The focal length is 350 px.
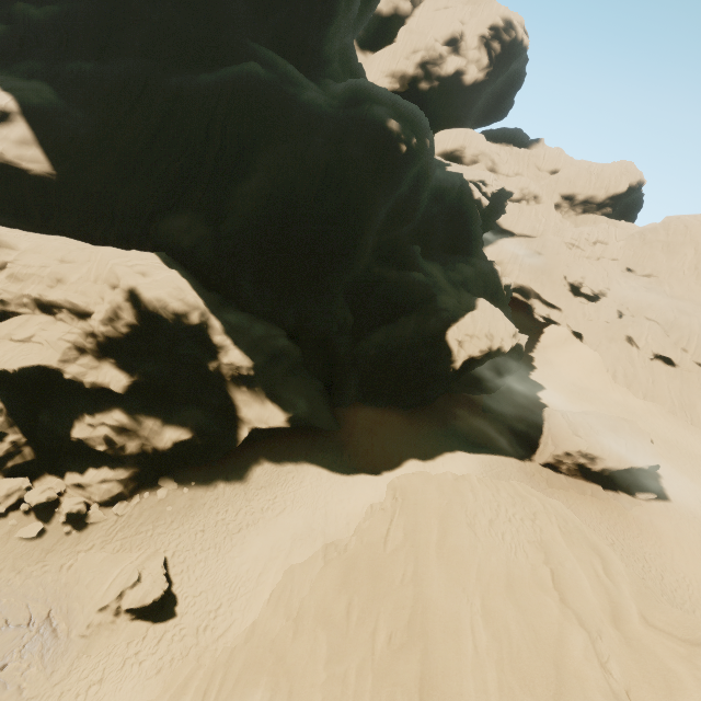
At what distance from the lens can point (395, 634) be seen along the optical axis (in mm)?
11570

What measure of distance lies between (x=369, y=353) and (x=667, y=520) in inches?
1171

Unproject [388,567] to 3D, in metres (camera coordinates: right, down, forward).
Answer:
(1.43, 8.23, 13.27)

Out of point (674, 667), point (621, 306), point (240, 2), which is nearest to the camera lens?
point (674, 667)

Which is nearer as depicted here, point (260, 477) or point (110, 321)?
point (110, 321)

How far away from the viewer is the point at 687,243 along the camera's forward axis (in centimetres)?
5775

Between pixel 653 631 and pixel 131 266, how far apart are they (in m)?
29.8

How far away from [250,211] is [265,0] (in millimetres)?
21636

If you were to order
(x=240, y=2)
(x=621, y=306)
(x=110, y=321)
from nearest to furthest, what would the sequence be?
(x=110, y=321) → (x=240, y=2) → (x=621, y=306)

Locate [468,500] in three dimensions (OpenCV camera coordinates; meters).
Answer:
(4.93, 6.27, 14.69)

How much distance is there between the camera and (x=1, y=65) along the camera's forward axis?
2828cm

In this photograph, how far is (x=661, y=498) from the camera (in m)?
32.3

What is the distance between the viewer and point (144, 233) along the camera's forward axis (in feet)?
98.6

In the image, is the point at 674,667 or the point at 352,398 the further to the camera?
the point at 352,398

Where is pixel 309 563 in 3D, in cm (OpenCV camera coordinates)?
(-238, 1233, 2028)

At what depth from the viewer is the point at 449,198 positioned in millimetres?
45344

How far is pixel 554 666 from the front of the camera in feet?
31.8

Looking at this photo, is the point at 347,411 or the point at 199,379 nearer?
the point at 199,379

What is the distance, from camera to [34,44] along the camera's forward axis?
29.7m

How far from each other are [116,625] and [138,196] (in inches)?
1167

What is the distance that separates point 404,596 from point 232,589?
38.5 feet

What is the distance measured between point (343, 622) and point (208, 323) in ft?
67.3

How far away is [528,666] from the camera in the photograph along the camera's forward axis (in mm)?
9898
